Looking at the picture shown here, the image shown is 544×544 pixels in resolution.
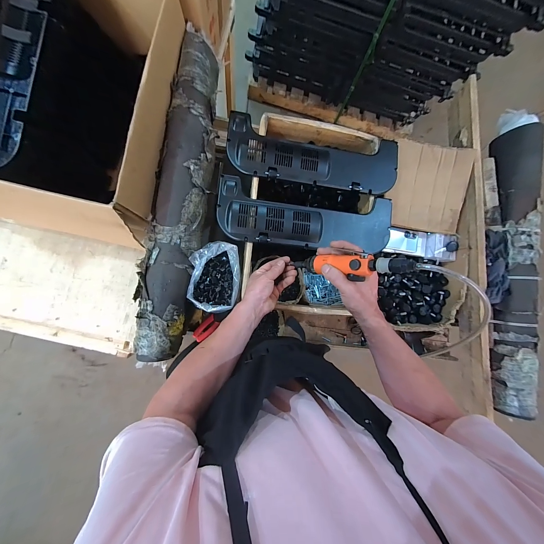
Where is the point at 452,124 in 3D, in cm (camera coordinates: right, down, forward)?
(64.4, -52.8, 84.3)

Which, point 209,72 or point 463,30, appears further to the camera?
point 463,30

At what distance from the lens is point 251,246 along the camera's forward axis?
2.008 feet

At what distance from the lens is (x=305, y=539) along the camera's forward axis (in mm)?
184

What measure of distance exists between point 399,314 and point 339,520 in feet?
2.178

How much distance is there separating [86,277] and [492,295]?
1236mm

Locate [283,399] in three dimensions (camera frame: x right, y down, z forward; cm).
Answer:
(1.5, 17.7, 32.7)

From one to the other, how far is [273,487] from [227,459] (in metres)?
0.052

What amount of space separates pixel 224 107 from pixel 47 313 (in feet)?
3.871

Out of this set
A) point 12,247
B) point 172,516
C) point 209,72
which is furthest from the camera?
point 12,247

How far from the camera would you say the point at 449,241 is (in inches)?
30.33

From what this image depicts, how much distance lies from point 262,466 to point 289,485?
31mm

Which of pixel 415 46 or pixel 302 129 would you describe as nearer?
pixel 302 129

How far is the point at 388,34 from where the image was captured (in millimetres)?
1050

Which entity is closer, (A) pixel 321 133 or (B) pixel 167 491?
(B) pixel 167 491

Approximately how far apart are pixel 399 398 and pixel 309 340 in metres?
0.438

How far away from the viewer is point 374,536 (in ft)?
0.604

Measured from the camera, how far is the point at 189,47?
0.605 meters

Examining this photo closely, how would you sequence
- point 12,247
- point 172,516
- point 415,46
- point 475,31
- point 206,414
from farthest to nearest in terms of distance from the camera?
point 415,46, point 475,31, point 12,247, point 206,414, point 172,516

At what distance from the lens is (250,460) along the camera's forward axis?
0.238 m

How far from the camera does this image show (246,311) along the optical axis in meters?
0.497

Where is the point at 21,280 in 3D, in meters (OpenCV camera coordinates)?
(-0.755, 0.027, 0.710)

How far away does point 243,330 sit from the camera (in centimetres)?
49.1
